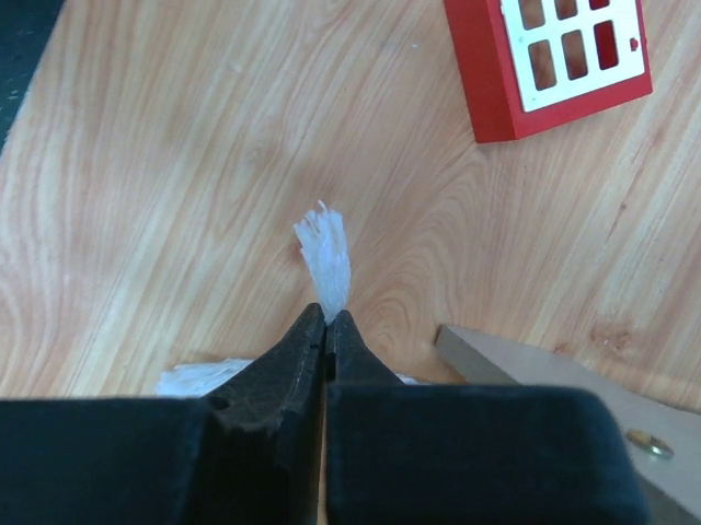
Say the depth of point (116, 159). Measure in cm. 17.5 cm
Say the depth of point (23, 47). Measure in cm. 17.7 cm
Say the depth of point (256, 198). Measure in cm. 19.0 cm
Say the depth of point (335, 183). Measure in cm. 19.6 cm
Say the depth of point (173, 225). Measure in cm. 18.4 cm
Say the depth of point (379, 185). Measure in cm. 20.1 cm
